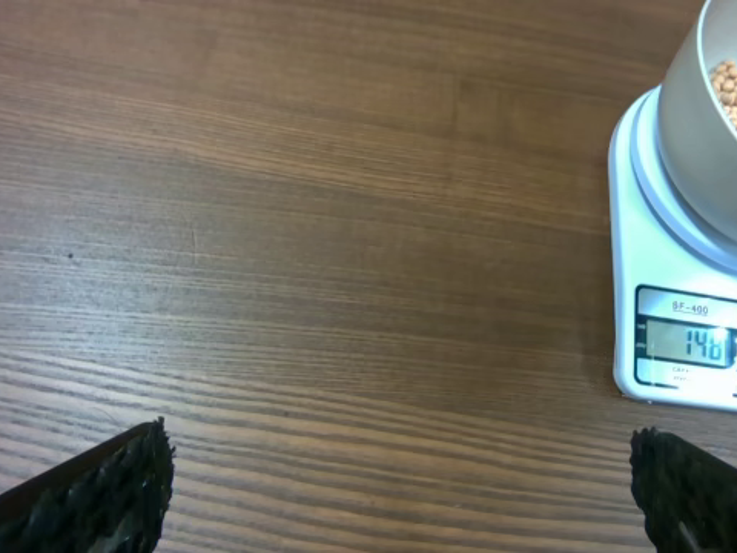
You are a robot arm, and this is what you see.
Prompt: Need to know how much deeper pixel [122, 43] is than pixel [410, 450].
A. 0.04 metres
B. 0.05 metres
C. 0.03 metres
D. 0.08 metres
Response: D. 0.08 metres

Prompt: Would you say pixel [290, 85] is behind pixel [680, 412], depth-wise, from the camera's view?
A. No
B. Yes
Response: B. Yes

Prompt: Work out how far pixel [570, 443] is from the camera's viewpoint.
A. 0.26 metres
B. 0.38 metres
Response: A. 0.26 metres

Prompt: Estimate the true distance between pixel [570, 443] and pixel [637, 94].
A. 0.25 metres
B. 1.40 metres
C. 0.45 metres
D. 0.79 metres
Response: A. 0.25 metres

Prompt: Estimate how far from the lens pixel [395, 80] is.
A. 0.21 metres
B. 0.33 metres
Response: B. 0.33 metres

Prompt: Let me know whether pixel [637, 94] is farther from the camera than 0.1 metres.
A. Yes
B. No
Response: A. Yes

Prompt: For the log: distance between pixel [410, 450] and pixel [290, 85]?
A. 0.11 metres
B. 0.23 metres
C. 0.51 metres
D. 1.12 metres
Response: B. 0.23 metres

